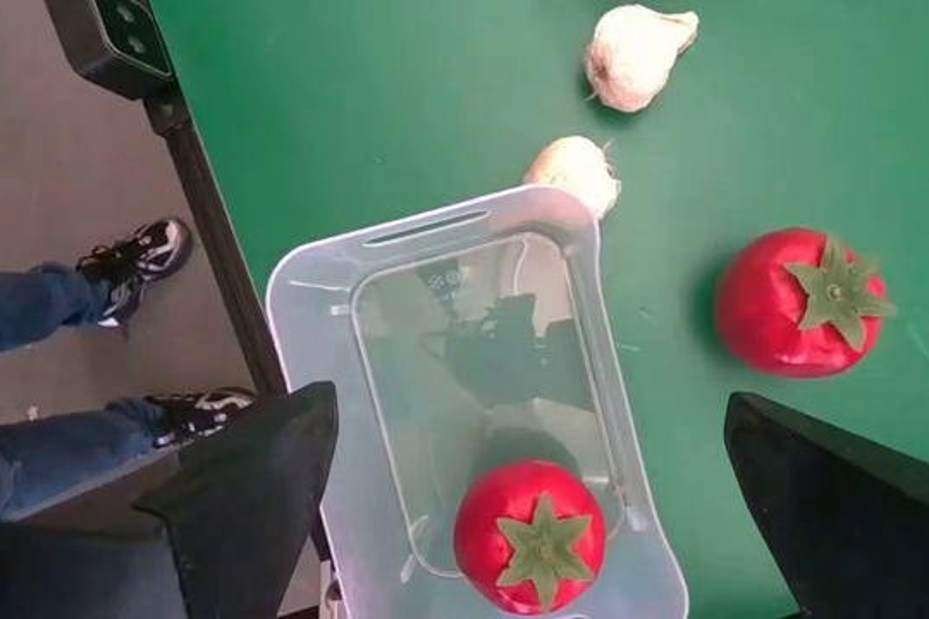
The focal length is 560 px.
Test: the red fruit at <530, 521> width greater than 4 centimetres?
yes

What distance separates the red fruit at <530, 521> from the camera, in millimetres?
around 242 millimetres

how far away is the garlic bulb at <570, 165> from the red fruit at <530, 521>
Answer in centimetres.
around 16.3 centimetres

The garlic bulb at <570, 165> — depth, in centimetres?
around 26.4 centimetres

